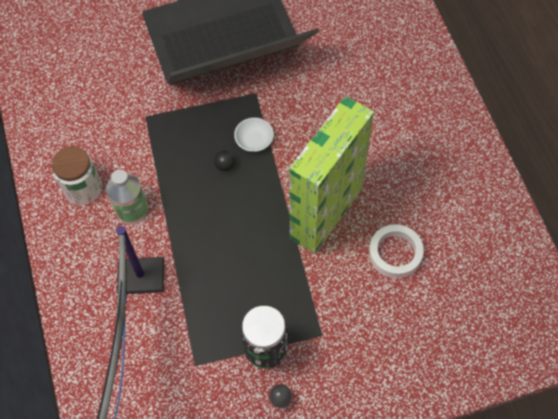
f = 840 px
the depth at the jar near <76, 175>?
5.4 ft
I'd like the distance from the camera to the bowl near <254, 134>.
5.9 ft
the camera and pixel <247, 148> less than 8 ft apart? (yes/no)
Yes
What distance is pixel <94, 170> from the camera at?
5.5 ft
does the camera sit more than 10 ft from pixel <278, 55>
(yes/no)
No
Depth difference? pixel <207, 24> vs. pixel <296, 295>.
0.9 ft
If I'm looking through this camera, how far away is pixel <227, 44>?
6.2 ft
